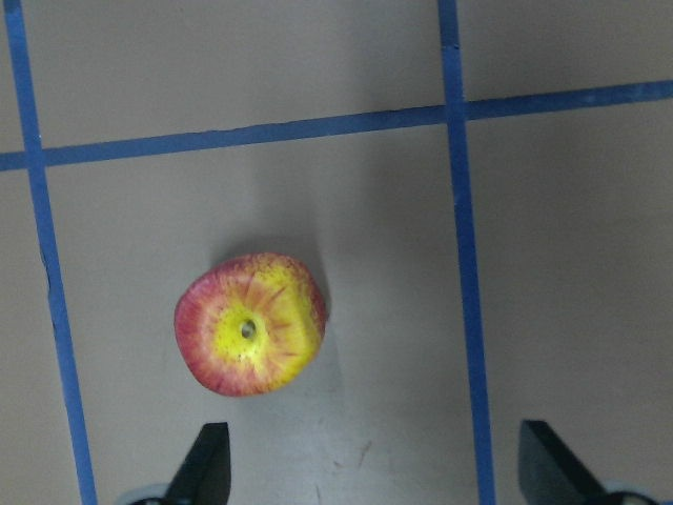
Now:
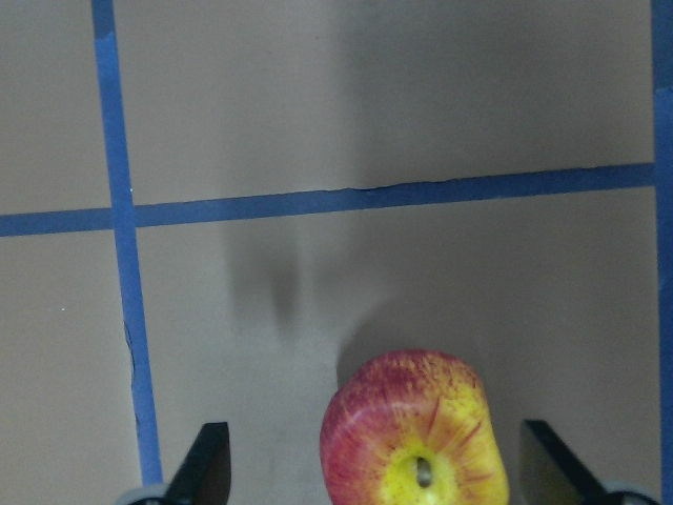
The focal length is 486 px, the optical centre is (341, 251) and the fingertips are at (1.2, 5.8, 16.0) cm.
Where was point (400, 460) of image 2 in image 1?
[230, 320]
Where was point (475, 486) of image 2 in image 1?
[279, 332]
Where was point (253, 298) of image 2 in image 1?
[142, 221]
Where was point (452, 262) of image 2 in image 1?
[294, 187]
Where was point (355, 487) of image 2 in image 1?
[195, 339]
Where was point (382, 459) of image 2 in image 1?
[214, 317]
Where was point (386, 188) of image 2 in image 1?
[241, 129]
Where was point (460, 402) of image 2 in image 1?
[270, 274]
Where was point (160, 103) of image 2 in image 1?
[60, 64]
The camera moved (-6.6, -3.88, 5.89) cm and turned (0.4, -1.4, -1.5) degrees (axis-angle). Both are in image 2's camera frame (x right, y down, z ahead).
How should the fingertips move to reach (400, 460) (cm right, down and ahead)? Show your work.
Same point in image 1: (230, 320)
Lens distortion: small
Without the rotation = (230, 320) rotated by (-0.4, 1.4, 1.5) degrees = (241, 320)
Shift in x = 241 - 400 = -159 px
Pixels from centre = 241 - 341 = -100 px
Depth = (focal length × move right - pixels from centre × move ahead) / shift = (486 × (-6.6) - (-100) × 5.89) / (-159) = (-3207.6 - (-589)) / (-159) = -2618.6 / (-159) = 16.5 cm
Right of the camera = (x - centre x) × depth / focal length = (400 - 341) × 16.5 / 486 = 2.0 cm
Down from the camera = (y - centre y) × depth / focal length = (460 - 251) × 16.5 / 486 = 7.1 cm
From the fingertips = (right, down, depth) - fingertips = (2.0, 7.1, 16.5) - (1.2, 5.8, 16.0) = (0.8, 1.3, 0.5) cm
Would the fingertips close on that exact spot? maybe
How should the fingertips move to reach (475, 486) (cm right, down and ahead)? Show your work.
Same point in image 1: (279, 332)
Lens distortion: small
Without the rotation = (279, 332) rotated by (-0.4, 1.4, 1.5) degrees = (289, 334)
Shift in x = 289 - 475 = -186 px
Pixels from centre = 289 - 341 = -52 px
Depth = (focal length × move right - pixels from centre × move ahead) / shift = (486 × (-6.6) - (-52) × 5.89) / (-186) = (-3207.6 - (-306.28)) / (-186) = -2901.32 / (-186) = 15.6 cm
Right of the camera = (x - centre x) × depth / focal length = (475 - 341) × 15.6 / 486 = 4.3 cm
Down from the camera = (y - centre y) × depth / focal length = (486 - 251) × 15.6 / 486 = 7.5 cm
From the fingertips = (right, down, depth) - fingertips = (4.3, 7.5, 15.6) - (1.2, 5.8, 16.0) = (3.1, 1.7, -0.4) cm
Would the fingertips close on that exact spot? maybe
